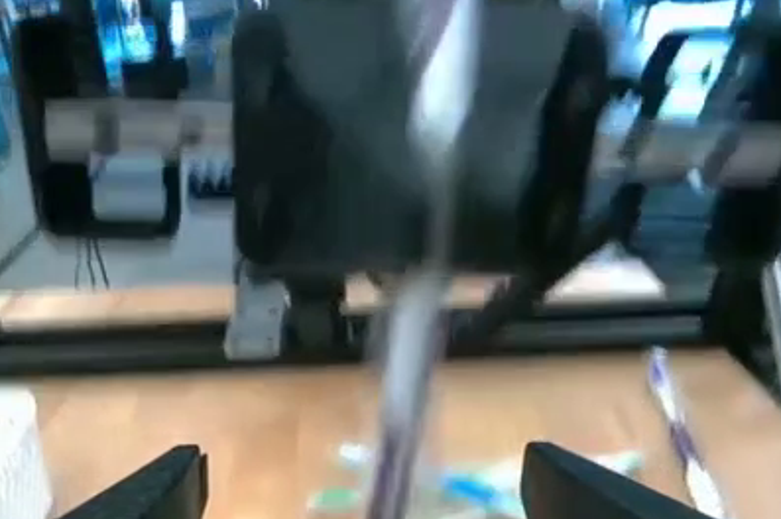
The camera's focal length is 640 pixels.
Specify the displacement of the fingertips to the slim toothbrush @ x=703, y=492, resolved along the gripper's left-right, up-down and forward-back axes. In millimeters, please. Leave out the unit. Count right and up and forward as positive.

(249, -168, 258)

